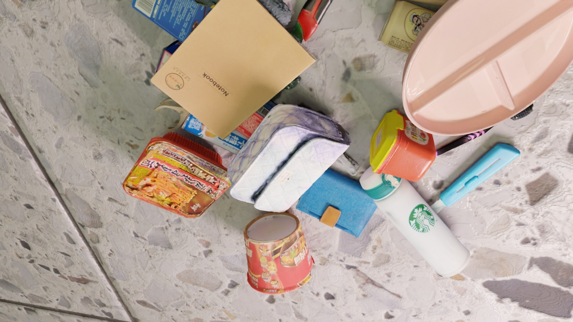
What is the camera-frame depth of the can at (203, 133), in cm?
70.4
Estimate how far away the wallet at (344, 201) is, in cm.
74.0
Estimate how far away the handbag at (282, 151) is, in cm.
66.6
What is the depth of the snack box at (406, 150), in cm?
61.5
